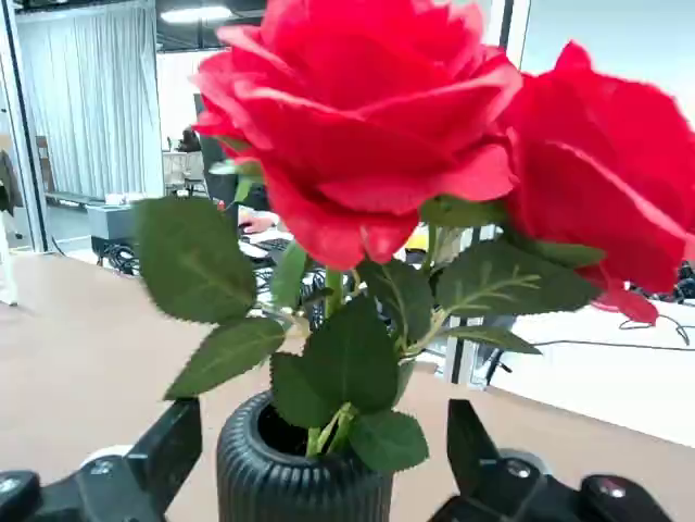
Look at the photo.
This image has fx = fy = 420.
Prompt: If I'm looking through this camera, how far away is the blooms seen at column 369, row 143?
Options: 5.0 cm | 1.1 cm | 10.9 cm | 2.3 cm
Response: 10.9 cm

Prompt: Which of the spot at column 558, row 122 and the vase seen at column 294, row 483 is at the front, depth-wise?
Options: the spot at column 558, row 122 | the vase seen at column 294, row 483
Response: the spot at column 558, row 122

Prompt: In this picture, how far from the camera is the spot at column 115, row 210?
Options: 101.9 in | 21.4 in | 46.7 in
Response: 46.7 in

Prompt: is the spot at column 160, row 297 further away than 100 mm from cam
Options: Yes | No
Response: Yes

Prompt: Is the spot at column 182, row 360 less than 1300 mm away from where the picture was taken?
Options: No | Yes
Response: Yes

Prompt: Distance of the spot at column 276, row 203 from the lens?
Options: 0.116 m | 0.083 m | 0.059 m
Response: 0.116 m

